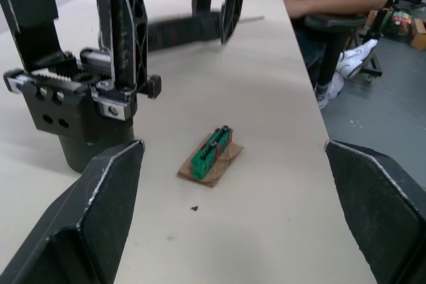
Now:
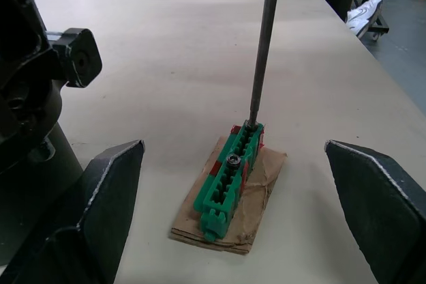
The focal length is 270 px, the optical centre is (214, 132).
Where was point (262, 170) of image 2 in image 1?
[228, 152]
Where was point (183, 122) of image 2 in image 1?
[189, 123]
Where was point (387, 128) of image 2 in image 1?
[305, 143]
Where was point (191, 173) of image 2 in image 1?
[190, 149]
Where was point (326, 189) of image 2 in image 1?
[260, 167]
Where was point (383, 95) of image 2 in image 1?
[311, 125]
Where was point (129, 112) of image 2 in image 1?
[158, 113]
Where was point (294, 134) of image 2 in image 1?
[251, 138]
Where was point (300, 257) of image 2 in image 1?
[237, 192]
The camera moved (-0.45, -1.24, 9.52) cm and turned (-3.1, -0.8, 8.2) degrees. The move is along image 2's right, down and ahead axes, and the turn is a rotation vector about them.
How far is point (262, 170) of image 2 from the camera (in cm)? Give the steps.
Match in image 1: (228, 152)
Lens distortion: small
Without the rotation = (228, 152) rotated by (3.1, 0.8, -8.2) degrees = (233, 135)
Shift in y = 135 - 170 = -35 px
Pixels from centre = 135 - 132 = 3 px
Depth = (focal length × move down - pixels from centre × move ahead) / shift = (270 × (-1.24) - 3 × 9.52) / (-35) = (-334.8 - 28.56) / (-35) = -363.36 / (-35) = 10.4 cm
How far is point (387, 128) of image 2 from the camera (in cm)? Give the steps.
Match in image 1: (305, 143)
Lens distortion: small
Without the rotation = (305, 143) rotated by (3.1, 0.8, -8.2) degrees = (309, 115)
Shift in x = 309 - 387 = -78 px
Pixels from centre = 309 - 214 = 95 px
Depth = (focal length × move right - pixels from centre × move ahead) / shift = (270 × (-0.45) - 95 × 9.52) / (-78) = (-121.5 - 904.4) / (-78) = -1025.9 / (-78) = 13.2 cm
